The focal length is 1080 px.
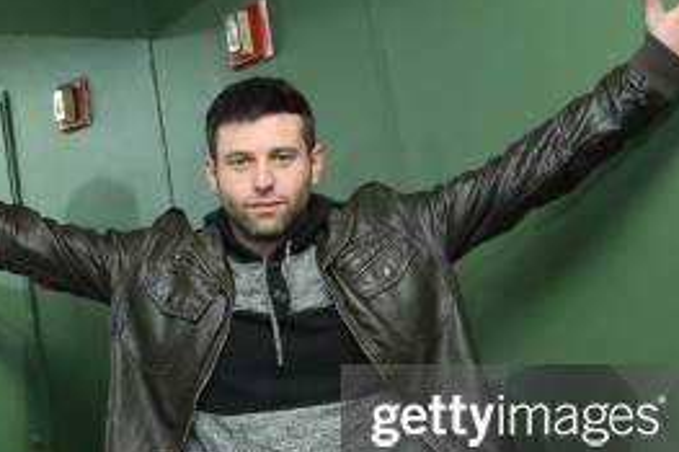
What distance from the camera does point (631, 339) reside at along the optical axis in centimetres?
220

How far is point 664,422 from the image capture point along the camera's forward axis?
2166mm

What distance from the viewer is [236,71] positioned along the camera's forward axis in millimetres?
2840

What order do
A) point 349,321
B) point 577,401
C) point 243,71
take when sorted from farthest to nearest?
1. point 243,71
2. point 577,401
3. point 349,321

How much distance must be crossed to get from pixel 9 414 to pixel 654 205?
5.00 feet

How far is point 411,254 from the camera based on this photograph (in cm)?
202

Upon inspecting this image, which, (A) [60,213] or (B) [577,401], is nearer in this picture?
(B) [577,401]

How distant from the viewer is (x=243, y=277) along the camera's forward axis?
2.03 metres

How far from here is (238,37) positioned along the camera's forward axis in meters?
2.81

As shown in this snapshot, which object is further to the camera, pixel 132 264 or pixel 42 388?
pixel 42 388

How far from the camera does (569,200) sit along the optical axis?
228 centimetres

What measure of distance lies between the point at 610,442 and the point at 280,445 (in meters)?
0.74

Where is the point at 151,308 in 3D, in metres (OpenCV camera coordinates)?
(-0.36, 0.16, 2.02)

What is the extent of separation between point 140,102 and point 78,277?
1.05m

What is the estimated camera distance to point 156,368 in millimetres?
1991

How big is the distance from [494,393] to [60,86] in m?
1.50

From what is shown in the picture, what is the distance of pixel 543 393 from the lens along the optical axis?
7.68 feet

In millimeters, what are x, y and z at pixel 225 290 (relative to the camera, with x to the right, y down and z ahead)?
(-209, 119, 1979)

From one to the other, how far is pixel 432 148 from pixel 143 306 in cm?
79

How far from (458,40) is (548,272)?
0.53 m

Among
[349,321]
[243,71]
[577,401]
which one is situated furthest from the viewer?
[243,71]

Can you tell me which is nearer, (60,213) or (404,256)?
(404,256)

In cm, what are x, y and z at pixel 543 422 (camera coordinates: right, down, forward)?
(42, 41, 234)
